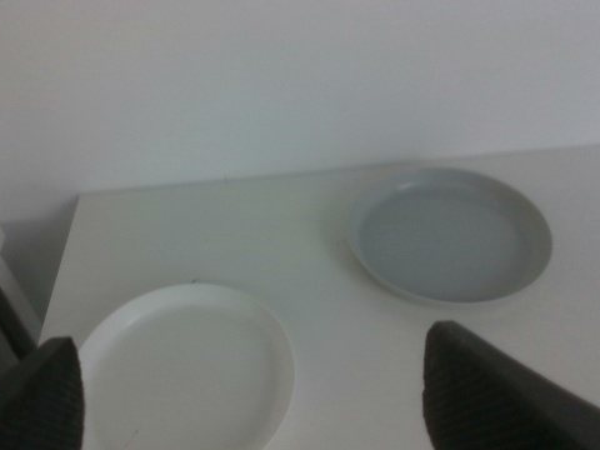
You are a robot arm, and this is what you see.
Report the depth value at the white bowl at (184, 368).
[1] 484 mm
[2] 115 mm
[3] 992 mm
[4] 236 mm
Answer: [1] 484 mm
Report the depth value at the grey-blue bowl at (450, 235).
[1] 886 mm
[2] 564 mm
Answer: [2] 564 mm
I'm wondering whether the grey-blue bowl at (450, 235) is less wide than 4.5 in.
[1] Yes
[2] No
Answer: [2] No
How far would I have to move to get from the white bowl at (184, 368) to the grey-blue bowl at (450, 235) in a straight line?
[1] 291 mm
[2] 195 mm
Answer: [1] 291 mm
